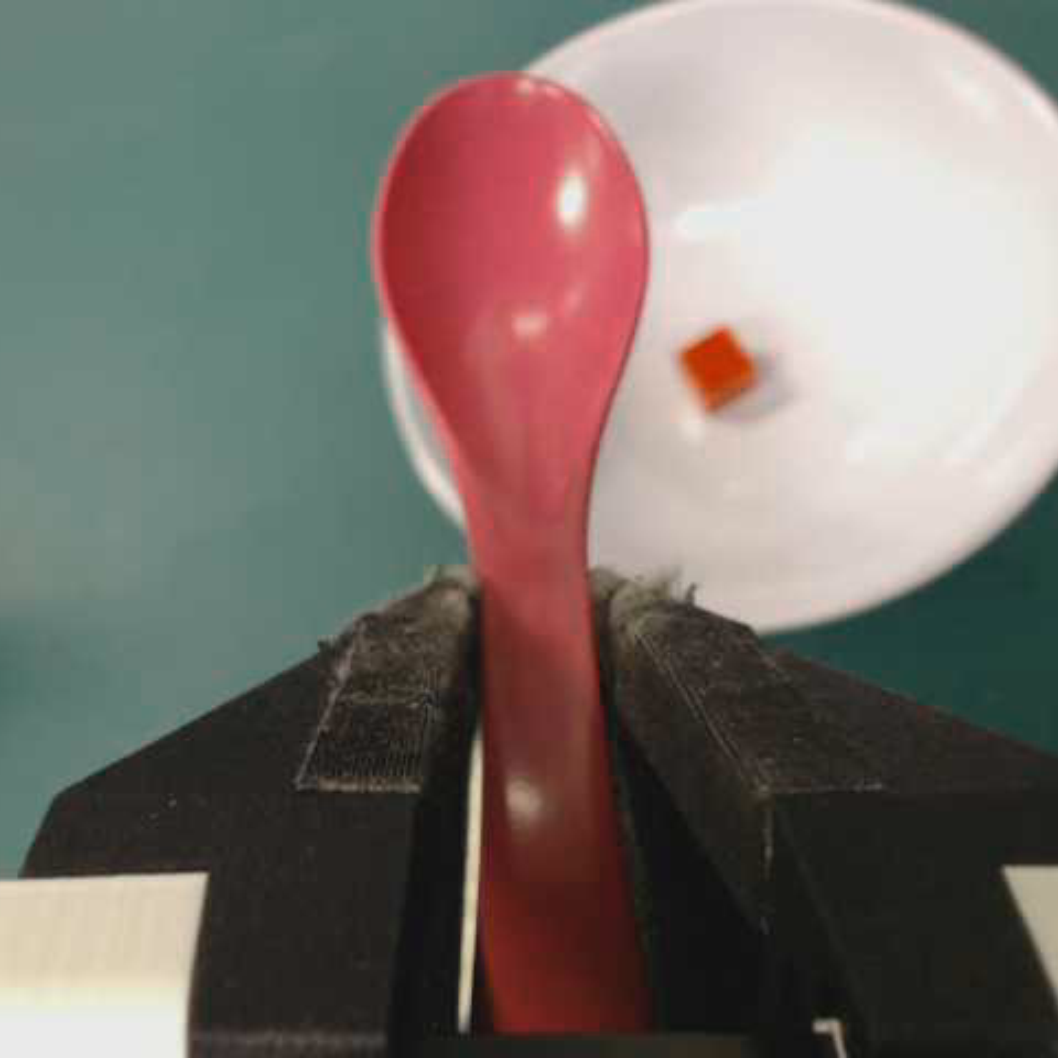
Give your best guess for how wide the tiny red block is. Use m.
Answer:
around 0.015 m
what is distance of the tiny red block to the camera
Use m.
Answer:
around 0.345 m
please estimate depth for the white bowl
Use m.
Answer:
around 0.316 m
